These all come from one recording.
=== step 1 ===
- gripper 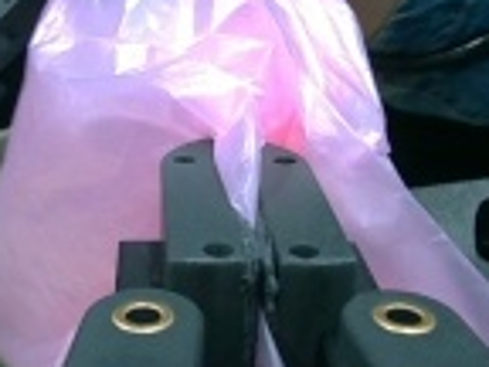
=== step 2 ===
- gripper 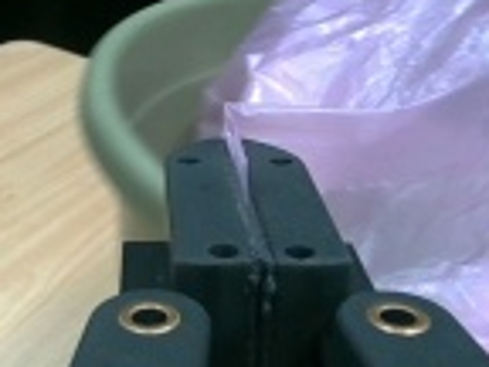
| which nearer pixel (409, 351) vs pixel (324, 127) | pixel (409, 351) |
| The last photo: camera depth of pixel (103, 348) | 6.9cm |
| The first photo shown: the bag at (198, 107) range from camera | 12.9cm |
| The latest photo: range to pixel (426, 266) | 14.0cm |
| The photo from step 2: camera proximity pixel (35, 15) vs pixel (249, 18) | pixel (249, 18) |
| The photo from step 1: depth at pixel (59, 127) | 13.8cm |
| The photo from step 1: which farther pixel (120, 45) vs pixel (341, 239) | pixel (120, 45) |
